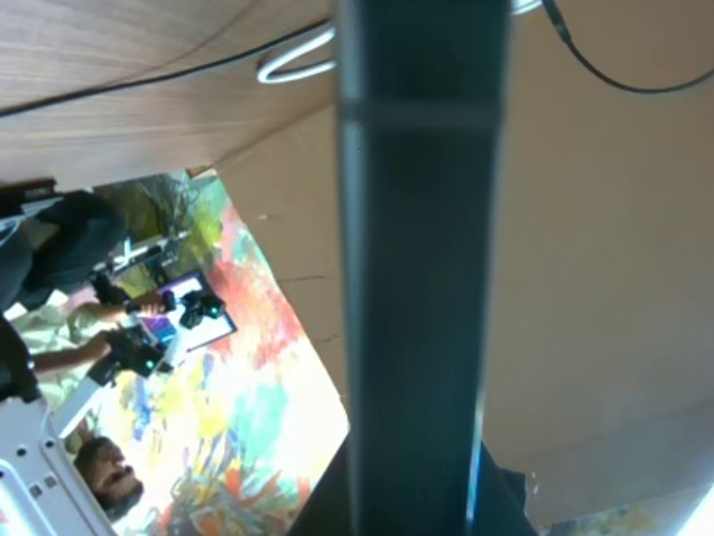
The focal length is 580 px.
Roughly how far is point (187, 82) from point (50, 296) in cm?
152.5

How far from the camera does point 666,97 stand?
70.6 centimetres

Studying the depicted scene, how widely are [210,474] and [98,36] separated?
306.4 centimetres

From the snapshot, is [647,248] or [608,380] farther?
[608,380]

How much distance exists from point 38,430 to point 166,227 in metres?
2.01

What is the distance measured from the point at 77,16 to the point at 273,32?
0.559 feet

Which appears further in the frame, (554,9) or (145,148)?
(145,148)

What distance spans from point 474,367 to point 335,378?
0.97 metres

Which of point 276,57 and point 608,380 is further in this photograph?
point 608,380

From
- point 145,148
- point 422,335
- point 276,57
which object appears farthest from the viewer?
point 145,148

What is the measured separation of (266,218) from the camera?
95.4cm

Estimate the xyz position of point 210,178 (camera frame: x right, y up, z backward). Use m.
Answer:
(-0.612, 0.380, -2.506)

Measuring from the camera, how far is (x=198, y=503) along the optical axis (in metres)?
3.14

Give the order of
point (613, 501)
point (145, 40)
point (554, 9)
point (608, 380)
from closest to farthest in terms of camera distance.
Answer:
point (145, 40), point (554, 9), point (608, 380), point (613, 501)

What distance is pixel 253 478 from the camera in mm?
3042

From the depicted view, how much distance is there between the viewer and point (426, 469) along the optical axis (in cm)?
5.9

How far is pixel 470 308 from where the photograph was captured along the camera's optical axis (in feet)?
0.17

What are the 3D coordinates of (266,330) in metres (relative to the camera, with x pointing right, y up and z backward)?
(-0.410, -0.285, -2.722)

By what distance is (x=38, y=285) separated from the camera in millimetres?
1690

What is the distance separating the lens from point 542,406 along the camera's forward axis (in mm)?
902

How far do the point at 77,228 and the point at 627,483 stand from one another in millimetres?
1534

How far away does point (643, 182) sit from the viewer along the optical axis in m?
0.75

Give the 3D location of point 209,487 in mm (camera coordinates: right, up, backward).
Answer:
(-755, -1132, -3099)
